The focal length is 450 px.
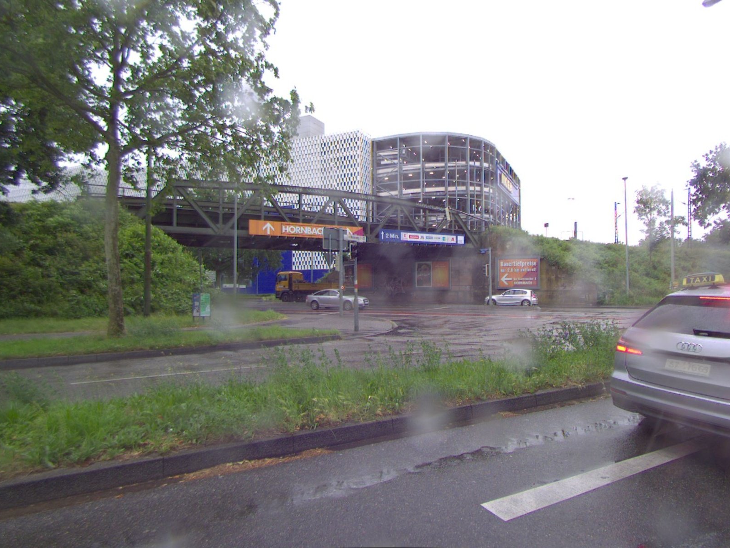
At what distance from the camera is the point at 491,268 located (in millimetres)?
41074

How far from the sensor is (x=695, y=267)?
4996cm

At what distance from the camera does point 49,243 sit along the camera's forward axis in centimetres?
2370

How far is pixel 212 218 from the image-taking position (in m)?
32.9

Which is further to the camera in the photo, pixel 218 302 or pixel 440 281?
pixel 440 281

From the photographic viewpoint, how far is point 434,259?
4338 cm

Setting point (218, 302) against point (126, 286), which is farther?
point (218, 302)

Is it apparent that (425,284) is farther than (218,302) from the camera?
Yes

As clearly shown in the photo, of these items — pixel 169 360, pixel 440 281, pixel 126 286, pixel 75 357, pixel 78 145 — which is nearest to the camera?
pixel 75 357

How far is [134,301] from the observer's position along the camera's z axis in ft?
71.2

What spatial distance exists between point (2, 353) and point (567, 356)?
10820mm

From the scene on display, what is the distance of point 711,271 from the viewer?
50.3 m

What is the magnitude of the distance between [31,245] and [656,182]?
2061 inches

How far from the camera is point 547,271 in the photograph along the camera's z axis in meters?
38.7

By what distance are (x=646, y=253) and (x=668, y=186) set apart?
31.0ft

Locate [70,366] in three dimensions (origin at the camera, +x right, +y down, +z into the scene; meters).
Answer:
(-6.31, 1.92, 10.06)

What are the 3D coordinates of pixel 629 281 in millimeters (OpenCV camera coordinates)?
(22788, 642, 37340)

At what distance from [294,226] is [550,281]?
22.4 metres

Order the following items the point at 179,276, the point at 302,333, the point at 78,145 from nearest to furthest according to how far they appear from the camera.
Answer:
the point at 302,333, the point at 78,145, the point at 179,276

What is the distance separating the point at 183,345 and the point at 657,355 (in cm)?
1021

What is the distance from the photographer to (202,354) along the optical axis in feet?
37.9

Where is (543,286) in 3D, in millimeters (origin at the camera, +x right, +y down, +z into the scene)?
(15818, 1044, 38765)

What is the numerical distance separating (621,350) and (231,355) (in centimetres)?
1002
